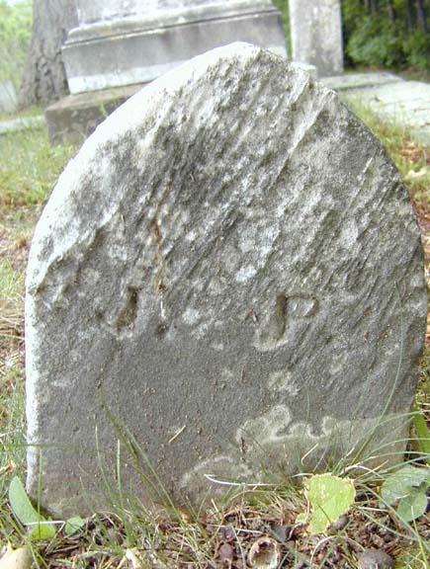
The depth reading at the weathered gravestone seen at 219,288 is 75.4 centimeters.
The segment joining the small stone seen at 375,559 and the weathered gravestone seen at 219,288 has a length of 22.1 centimeters.
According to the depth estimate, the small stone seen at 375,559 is 72.3 centimeters from the camera.
